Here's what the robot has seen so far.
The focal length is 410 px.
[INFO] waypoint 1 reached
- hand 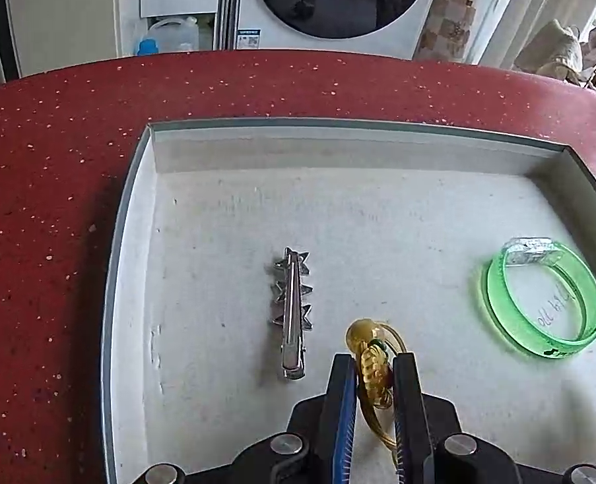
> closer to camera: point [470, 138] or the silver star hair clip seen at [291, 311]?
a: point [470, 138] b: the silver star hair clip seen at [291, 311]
b: the silver star hair clip seen at [291, 311]
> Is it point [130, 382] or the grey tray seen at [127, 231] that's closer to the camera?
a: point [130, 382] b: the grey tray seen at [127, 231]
a: point [130, 382]
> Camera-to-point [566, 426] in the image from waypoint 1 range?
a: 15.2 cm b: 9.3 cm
a: 15.2 cm
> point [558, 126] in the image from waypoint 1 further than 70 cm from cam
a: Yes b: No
b: No
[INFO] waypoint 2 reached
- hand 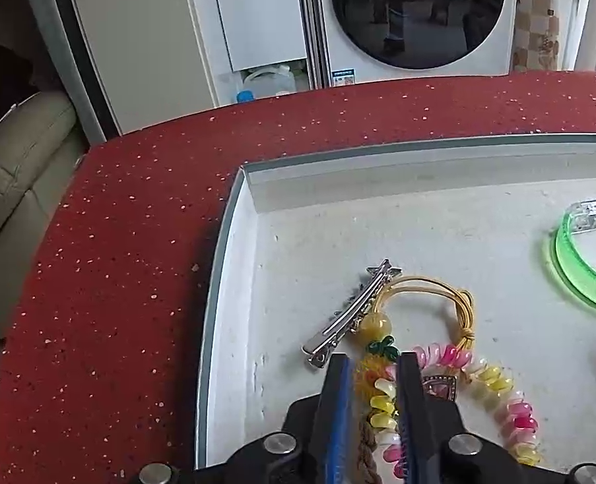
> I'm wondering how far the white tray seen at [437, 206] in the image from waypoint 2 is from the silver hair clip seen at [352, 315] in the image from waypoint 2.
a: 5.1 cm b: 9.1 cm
b: 9.1 cm
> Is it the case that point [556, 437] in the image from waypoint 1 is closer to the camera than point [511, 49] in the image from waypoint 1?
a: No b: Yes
b: Yes
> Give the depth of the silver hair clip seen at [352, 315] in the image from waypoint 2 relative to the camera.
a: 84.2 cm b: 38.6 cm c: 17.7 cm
c: 17.7 cm
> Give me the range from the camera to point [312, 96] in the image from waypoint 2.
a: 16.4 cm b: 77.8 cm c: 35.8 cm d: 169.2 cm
c: 35.8 cm
